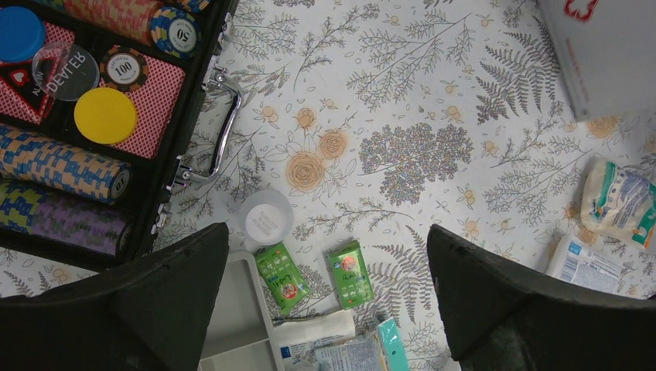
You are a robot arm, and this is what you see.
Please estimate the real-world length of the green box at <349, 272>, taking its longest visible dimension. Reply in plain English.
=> I'd say 6.1 centimeters.
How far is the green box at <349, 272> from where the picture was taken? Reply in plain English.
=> It's about 34.0 centimeters away.
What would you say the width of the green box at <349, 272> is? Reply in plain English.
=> 3.4 centimeters, roughly.
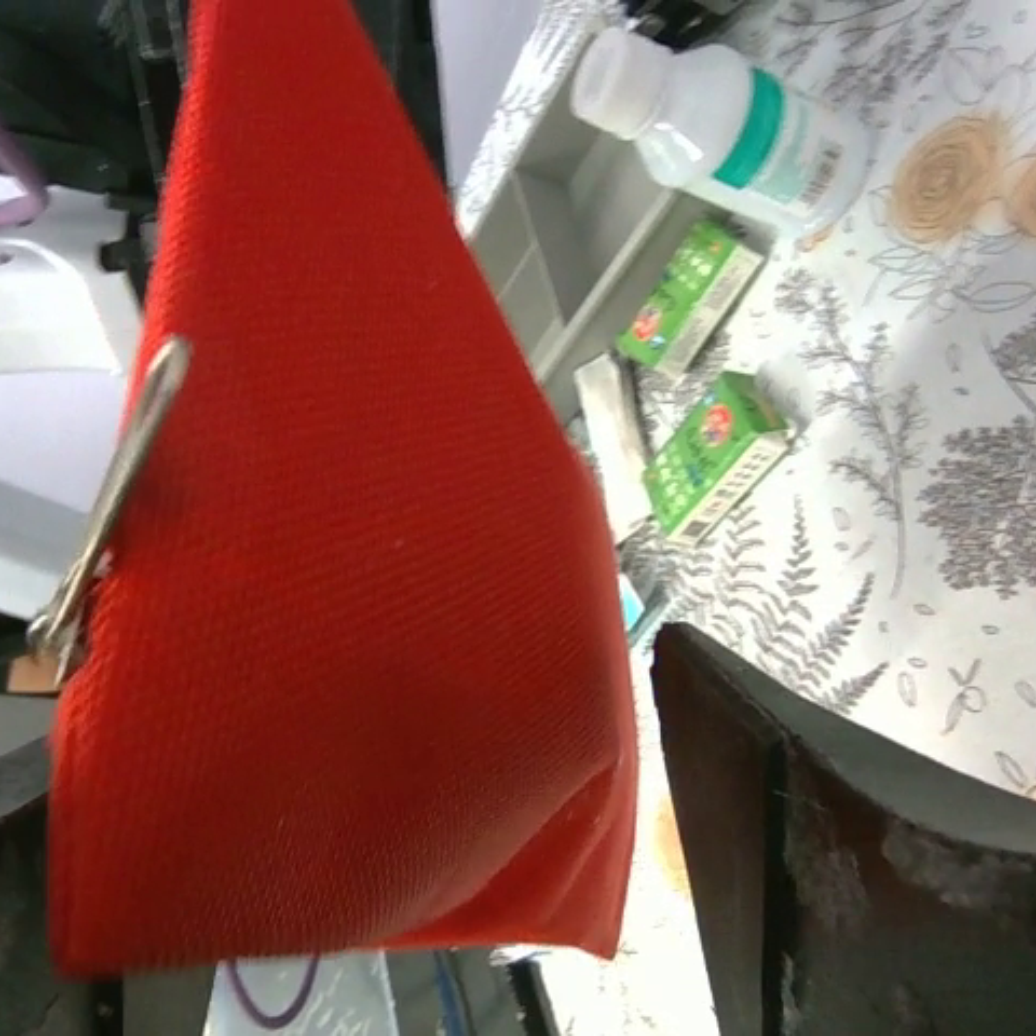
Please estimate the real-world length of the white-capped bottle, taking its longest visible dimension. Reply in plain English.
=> I'd say 10.6 centimeters.
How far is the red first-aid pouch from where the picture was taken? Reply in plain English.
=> It's about 8.4 centimeters away.
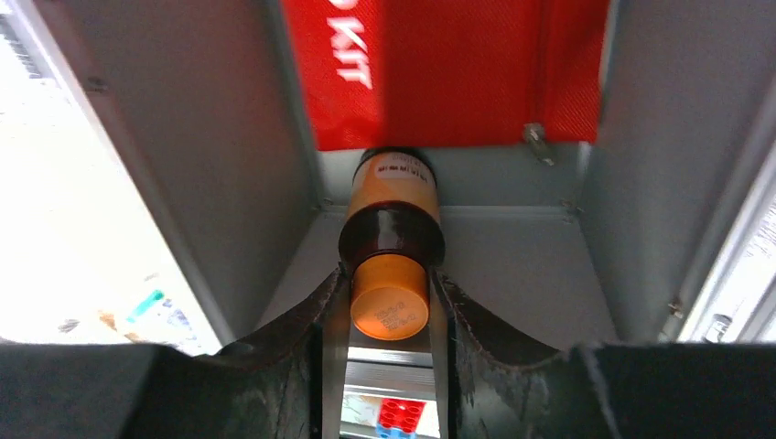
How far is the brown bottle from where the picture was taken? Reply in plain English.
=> It's about 14.0 centimeters away.
